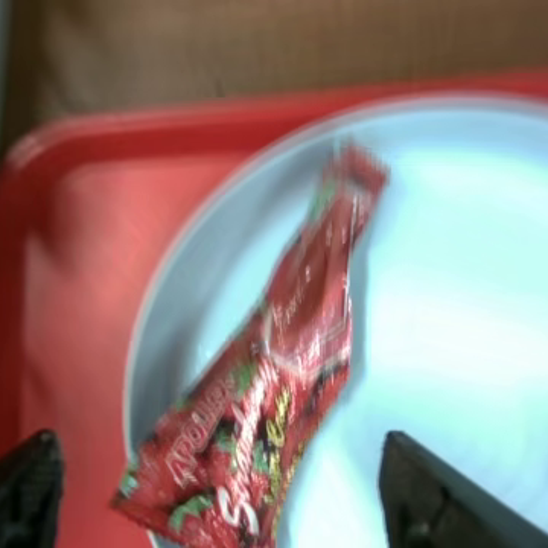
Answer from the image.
I'm aiming for the white plate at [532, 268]: left or right from here?
right
What is the vertical displacement of the white plate from the gripper axis in the gripper frame? Give it in centimeters.
up 1.2
How far should I advance the hand so its fingertips are level with the white plate? Give it in centimeters.
6.1
